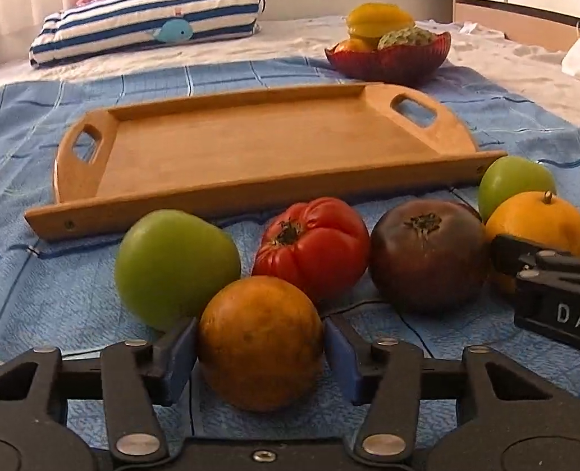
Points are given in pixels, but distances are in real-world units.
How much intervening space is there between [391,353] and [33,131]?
537 millimetres

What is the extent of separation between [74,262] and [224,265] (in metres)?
0.12

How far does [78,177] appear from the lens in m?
0.30

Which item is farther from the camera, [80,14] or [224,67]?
[80,14]

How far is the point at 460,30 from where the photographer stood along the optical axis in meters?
1.26

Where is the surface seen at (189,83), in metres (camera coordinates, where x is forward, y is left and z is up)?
(0.619, 0.157, 0.240)

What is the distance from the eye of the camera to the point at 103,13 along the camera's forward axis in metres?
1.00

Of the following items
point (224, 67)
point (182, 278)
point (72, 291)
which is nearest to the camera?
point (182, 278)

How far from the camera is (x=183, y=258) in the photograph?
17.8 centimetres

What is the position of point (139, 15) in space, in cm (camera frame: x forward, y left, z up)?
(100.7, 41.6, 61.7)

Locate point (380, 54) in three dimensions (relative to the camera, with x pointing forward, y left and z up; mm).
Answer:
(576, -138, 269)

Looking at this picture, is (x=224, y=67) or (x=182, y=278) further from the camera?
(x=224, y=67)

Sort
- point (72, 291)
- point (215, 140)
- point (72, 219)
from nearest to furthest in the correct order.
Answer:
point (72, 291) → point (72, 219) → point (215, 140)

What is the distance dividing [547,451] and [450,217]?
158mm

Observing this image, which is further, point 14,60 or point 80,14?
point 14,60

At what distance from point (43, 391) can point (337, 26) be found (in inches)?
57.21

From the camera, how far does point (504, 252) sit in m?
0.18

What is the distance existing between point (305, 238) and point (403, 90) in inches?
12.94

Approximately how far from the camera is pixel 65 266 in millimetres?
235

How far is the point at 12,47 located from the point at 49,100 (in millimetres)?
1249

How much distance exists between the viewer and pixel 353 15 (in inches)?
24.70

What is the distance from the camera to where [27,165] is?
361 millimetres

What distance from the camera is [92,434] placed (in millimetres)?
131
